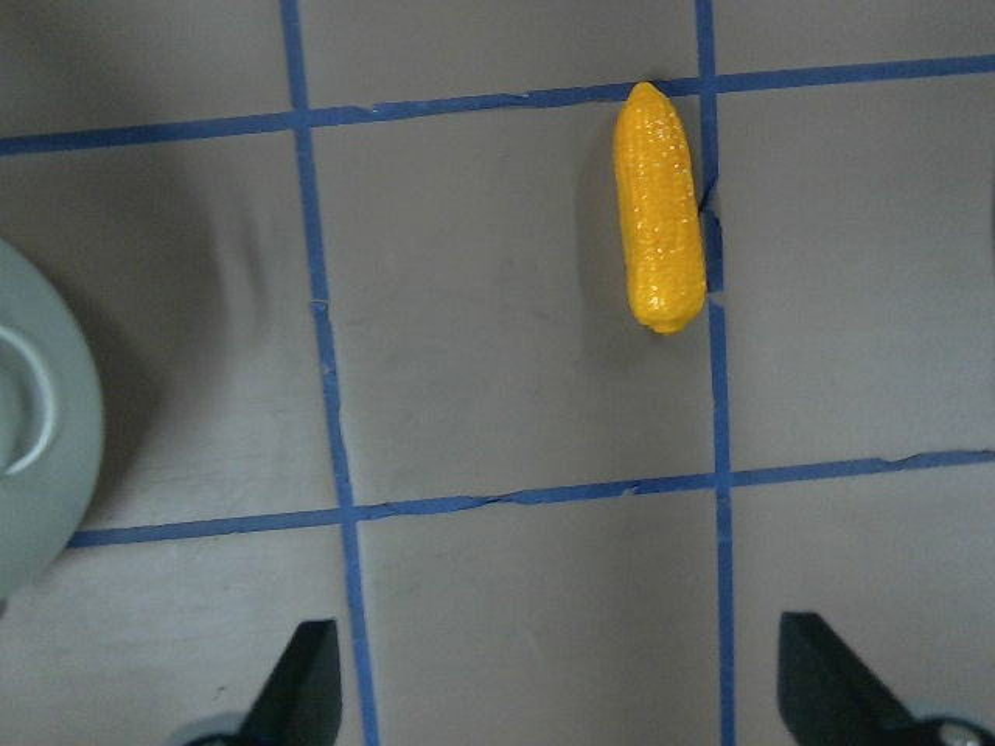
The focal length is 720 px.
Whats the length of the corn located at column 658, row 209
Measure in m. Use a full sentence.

Tip to tip, the corn located at column 658, row 209 measures about 0.138 metres.

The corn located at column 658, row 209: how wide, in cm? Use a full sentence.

The true width of the corn located at column 658, row 209 is 4.1 centimetres.

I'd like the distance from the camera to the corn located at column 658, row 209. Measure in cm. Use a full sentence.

The corn located at column 658, row 209 is at a depth of 38.8 centimetres.

